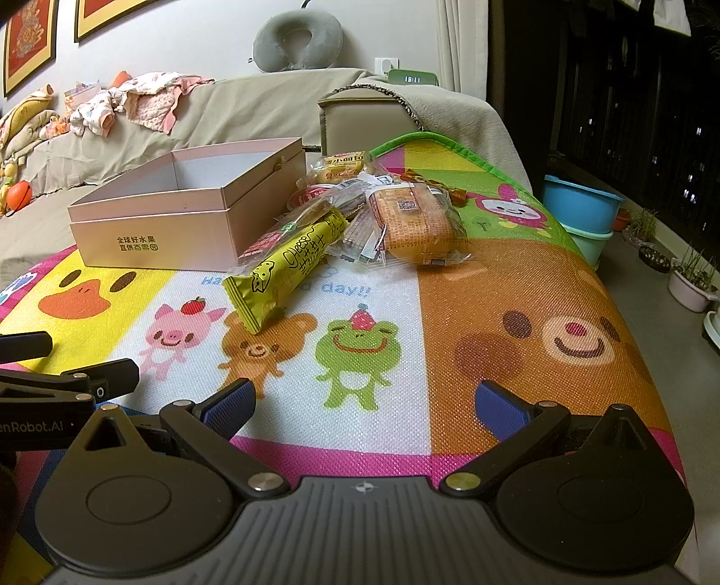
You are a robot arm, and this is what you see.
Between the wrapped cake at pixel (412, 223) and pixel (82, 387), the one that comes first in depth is pixel (82, 387).
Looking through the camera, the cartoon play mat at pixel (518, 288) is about 22.3cm away.
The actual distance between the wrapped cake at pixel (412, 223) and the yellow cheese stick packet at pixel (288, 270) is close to 9.7cm.
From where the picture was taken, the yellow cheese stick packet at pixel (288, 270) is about 21.7cm away.
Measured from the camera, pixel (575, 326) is 18.8cm away.
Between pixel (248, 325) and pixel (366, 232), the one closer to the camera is pixel (248, 325).
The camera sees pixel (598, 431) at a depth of 6.2cm.
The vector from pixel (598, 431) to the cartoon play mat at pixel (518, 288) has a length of 17.6cm.
